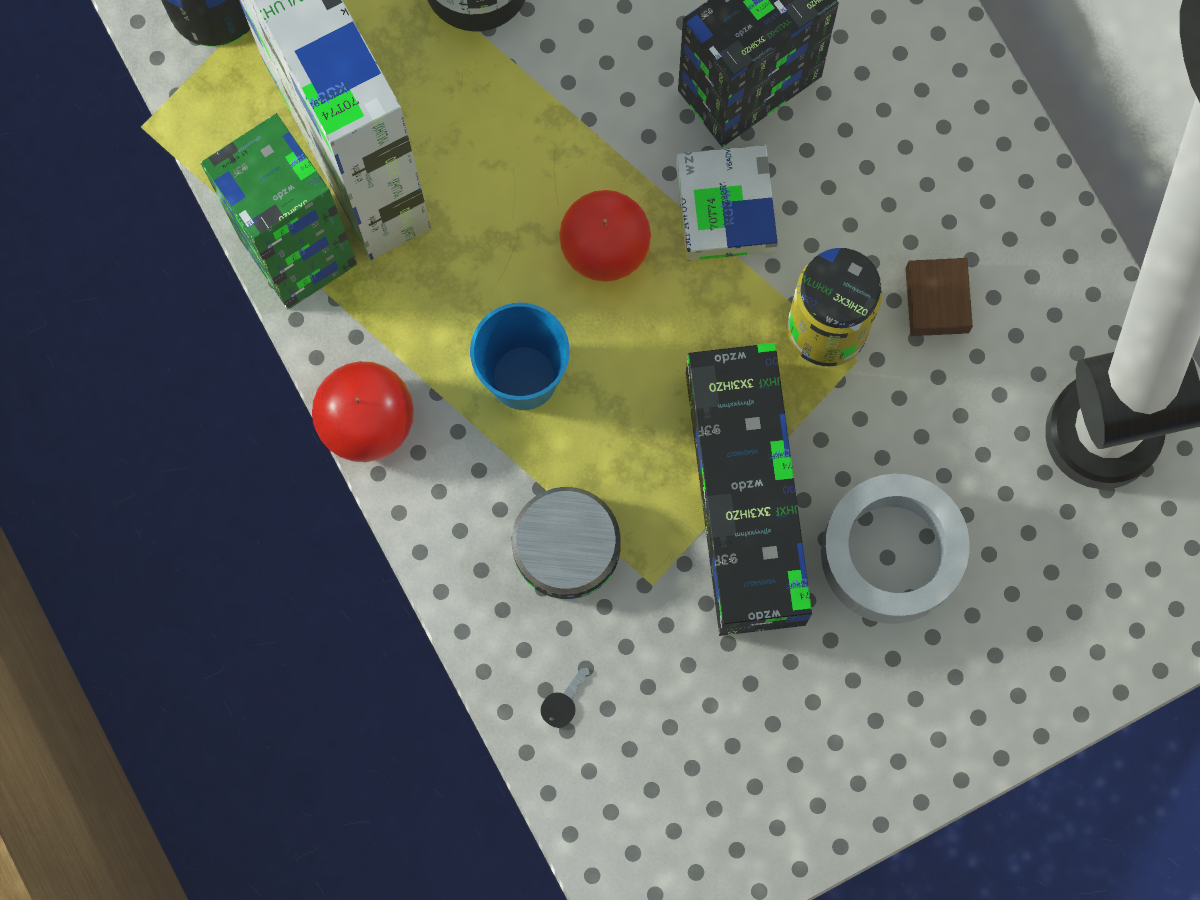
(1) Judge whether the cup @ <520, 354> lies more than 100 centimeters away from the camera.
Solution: yes
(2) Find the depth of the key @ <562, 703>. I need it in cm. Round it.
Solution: 205 centimeters
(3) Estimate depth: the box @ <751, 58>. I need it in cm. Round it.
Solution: 197 centimeters
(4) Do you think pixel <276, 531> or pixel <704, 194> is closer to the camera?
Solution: pixel <704, 194>
